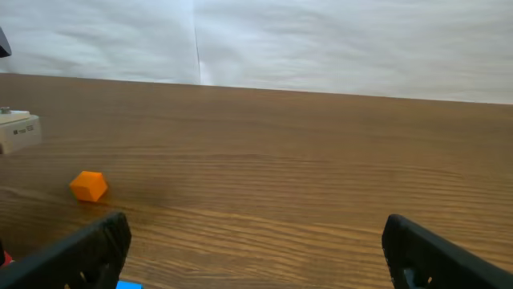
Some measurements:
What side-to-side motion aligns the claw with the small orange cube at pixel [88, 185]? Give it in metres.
About 0.207 m left, I think.
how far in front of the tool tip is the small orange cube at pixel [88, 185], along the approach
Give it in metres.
0.181 m ahead.
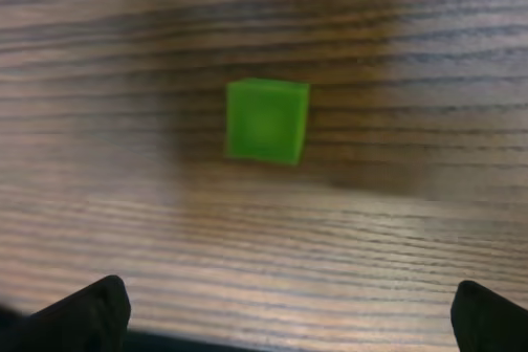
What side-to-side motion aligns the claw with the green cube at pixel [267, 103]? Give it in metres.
About 0.008 m left, I think.
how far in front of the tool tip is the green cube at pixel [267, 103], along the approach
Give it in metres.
0.045 m ahead.
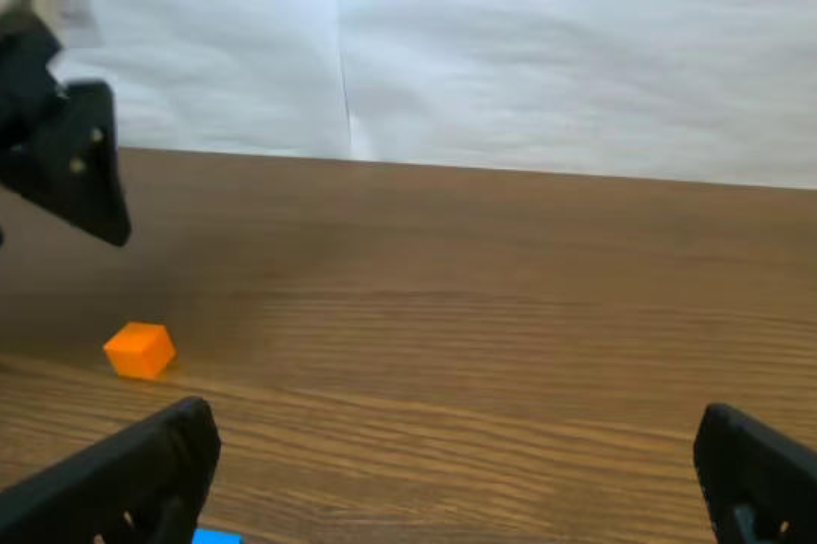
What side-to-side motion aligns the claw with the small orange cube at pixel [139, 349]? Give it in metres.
About 0.207 m left, I think.
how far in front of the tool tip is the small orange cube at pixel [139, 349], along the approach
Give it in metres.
0.181 m ahead.
